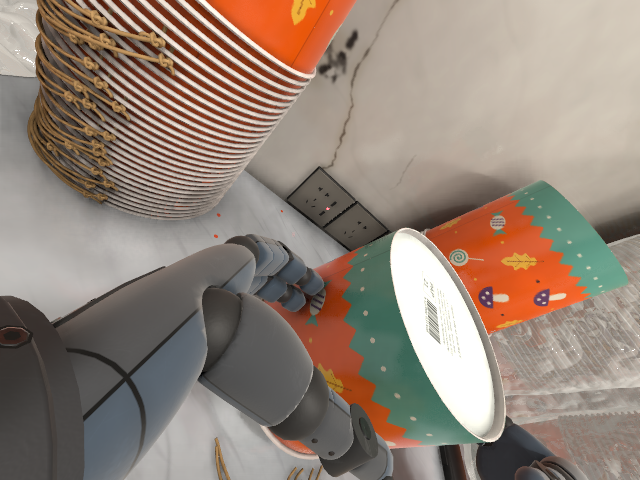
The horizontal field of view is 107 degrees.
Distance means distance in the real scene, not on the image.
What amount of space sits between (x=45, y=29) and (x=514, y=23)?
1.310 feet

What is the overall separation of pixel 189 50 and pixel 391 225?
1.228ft

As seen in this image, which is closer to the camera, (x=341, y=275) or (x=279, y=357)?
(x=279, y=357)

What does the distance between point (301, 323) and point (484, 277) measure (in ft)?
0.76

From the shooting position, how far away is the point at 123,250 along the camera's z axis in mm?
218

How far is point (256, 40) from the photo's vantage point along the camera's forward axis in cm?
14.6

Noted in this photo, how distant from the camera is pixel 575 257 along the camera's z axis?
0.24 m

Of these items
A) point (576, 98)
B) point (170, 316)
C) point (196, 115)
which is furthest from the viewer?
point (576, 98)

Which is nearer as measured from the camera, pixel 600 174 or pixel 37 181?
pixel 37 181

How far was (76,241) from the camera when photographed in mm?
198

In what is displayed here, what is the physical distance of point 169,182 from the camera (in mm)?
218

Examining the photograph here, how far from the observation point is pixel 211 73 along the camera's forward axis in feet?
0.49

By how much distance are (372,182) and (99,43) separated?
327mm

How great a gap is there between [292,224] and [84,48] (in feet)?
0.96

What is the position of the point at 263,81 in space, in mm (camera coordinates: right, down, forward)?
(-39, -110, 167)

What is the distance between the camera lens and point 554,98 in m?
0.29

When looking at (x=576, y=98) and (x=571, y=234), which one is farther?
(x=576, y=98)

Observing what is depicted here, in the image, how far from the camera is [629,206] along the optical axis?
368 mm

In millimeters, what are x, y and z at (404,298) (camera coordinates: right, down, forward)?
(53, 36, 150)

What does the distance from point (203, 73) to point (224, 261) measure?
0.455 feet

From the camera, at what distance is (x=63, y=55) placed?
0.15m

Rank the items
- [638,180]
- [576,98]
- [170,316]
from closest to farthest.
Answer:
[170,316]
[576,98]
[638,180]

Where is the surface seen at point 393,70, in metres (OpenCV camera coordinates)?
(0.087, -0.201, 0.286)
